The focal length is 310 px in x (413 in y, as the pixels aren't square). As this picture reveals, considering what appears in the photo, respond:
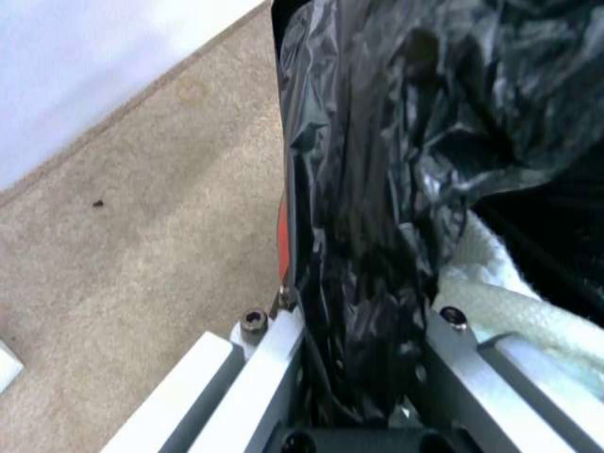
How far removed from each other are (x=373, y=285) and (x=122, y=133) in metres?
0.43

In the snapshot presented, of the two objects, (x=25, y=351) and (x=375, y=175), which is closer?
(x=375, y=175)

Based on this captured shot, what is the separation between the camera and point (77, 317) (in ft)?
1.03

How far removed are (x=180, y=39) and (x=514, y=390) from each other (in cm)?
47.8

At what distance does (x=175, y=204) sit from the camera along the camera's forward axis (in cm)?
38.5

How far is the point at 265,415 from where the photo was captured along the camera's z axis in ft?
0.21

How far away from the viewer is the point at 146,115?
424 millimetres

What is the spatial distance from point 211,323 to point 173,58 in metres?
0.29

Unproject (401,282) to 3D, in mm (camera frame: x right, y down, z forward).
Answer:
(23, 10, 70)

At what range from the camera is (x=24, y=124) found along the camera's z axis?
31.5 cm

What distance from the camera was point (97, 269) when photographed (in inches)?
13.21

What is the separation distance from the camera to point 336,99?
7.2 centimetres

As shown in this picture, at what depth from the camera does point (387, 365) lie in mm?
74

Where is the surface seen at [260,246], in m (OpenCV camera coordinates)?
(-0.048, 0.023, 0.389)

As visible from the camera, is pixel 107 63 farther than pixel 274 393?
Yes

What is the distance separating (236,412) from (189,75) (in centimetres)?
47.4

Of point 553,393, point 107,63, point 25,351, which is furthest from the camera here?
point 107,63

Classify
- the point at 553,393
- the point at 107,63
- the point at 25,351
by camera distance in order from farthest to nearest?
the point at 107,63 > the point at 25,351 > the point at 553,393

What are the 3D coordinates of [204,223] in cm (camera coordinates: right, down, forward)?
(-11.8, 0.1, 38.4)

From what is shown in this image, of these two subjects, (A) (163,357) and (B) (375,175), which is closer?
(B) (375,175)

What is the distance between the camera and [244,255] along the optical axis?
381 millimetres

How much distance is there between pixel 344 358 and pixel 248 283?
11.91 inches

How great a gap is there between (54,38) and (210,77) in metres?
0.21
